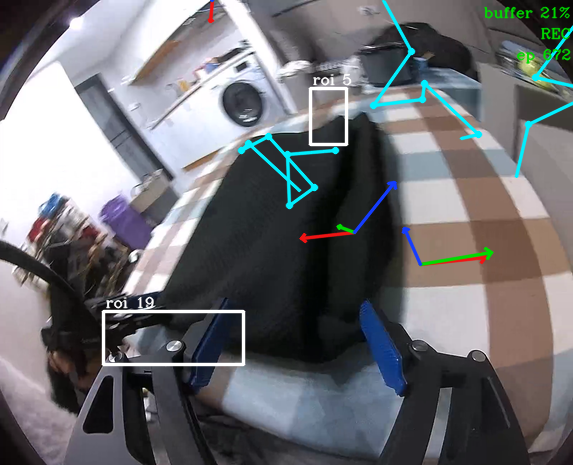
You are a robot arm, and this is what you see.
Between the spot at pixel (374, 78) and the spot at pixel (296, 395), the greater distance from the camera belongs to the spot at pixel (374, 78).
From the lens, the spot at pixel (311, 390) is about 5.3 inches away.
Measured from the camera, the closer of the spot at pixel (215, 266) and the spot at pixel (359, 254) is the spot at pixel (359, 254).
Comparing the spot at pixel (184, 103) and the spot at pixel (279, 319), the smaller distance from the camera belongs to the spot at pixel (279, 319).
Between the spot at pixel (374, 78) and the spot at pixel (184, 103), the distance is 97.4 inches.
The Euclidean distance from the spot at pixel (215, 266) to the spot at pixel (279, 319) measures 4.6 inches.
